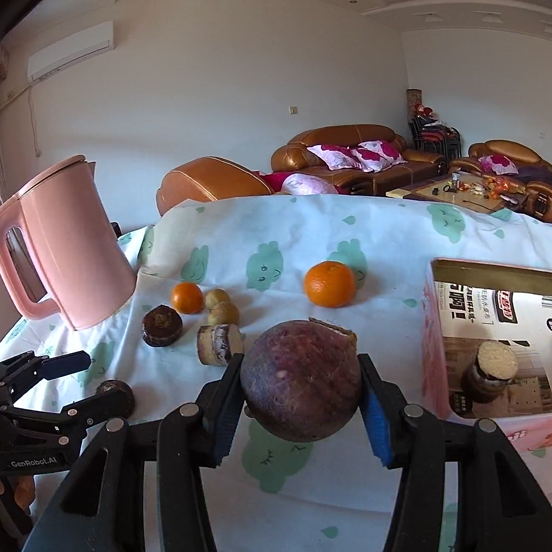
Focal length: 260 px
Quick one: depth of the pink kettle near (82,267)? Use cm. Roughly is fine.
I'd estimate 24 centimeters.

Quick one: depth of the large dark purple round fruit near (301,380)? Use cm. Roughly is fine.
I'd estimate 8 centimeters.

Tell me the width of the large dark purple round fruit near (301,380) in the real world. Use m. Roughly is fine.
About 0.04 meters across.

